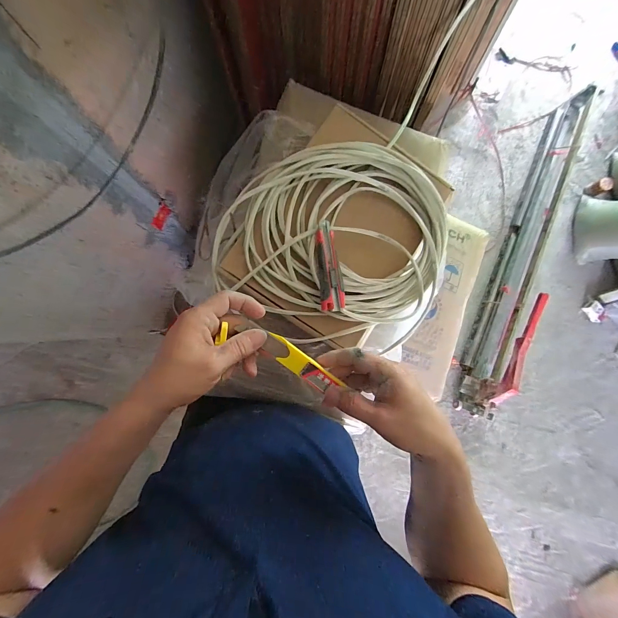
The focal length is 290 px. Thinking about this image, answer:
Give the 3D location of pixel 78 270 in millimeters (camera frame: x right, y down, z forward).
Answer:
(-524, -86, 656)

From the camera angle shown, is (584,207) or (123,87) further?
(584,207)

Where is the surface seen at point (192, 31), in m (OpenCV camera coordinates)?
(-0.272, -0.645, 0.672)

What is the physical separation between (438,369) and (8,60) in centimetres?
115.7

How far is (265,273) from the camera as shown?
0.457 meters

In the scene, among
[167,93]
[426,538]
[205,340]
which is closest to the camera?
[205,340]

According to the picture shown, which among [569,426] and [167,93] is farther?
[569,426]

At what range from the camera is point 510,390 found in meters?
1.241

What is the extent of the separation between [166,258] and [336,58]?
0.750m

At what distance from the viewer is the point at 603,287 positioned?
1515mm

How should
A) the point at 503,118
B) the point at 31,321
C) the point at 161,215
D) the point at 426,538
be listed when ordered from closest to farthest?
the point at 426,538 < the point at 31,321 < the point at 161,215 < the point at 503,118

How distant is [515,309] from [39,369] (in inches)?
84.94

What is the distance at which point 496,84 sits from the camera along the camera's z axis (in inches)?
62.17

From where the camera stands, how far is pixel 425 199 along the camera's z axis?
471 mm

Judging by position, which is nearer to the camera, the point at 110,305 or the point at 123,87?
the point at 123,87

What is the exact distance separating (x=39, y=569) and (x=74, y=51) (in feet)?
2.390

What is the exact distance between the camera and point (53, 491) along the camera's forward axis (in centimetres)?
25.7

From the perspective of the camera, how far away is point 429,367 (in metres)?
0.964

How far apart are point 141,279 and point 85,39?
0.558 meters

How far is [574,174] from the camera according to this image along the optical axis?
1.528 meters

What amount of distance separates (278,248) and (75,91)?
18.61 inches

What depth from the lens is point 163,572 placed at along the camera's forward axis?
0.692ft

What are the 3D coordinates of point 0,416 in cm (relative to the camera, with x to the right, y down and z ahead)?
(-127.9, 44.6, 119.8)
